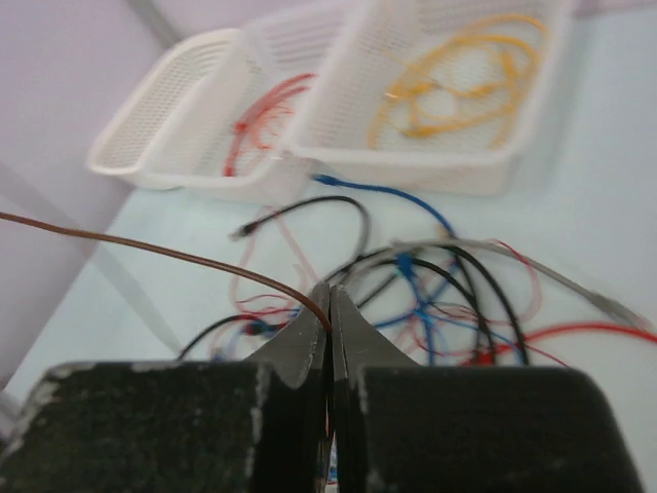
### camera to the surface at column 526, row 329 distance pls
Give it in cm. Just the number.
35.0

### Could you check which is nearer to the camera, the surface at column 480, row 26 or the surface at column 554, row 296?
surface at column 554, row 296

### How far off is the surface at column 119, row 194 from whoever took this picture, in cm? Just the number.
81.0

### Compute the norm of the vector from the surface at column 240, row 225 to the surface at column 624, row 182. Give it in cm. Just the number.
46.1

